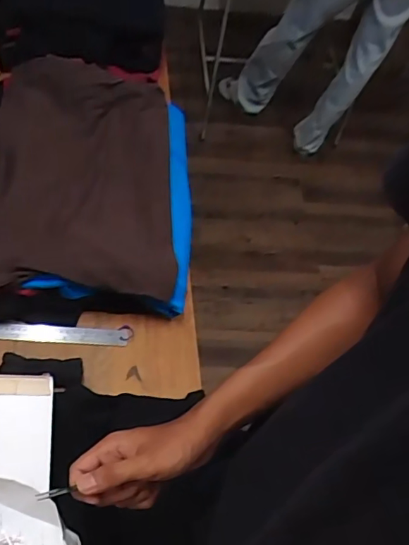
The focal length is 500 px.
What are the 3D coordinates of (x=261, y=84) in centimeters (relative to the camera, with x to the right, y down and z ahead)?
(21.2, -76.2, 246.1)

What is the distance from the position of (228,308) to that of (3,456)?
1374 millimetres

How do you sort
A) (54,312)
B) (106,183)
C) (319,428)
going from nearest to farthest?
(319,428) → (54,312) → (106,183)

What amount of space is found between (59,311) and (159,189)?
11.95 inches

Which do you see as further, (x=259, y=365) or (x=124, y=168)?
(x=124, y=168)

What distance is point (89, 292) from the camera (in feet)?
2.605

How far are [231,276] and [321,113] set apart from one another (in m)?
0.789

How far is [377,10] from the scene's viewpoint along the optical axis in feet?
6.853

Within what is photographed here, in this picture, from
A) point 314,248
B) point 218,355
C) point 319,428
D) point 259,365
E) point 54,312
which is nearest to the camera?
point 319,428

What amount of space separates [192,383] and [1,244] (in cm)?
37.3

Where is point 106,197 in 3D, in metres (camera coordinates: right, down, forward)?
(-0.175, -0.122, 0.904)

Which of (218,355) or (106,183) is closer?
(106,183)

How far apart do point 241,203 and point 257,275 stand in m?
0.348

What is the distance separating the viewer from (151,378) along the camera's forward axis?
793 mm

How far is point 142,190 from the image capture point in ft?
3.129

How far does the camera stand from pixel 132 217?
90.1 cm

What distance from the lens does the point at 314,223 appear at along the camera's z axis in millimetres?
2263

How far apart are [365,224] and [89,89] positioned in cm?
156.8

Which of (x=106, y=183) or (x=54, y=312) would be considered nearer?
(x=54, y=312)

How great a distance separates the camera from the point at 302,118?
8.316 feet

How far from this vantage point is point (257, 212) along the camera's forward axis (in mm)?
2209

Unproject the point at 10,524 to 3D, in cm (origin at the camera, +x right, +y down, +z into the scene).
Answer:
(-20.2, 26.2, 46.3)

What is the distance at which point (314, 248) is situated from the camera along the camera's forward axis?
7.156 feet
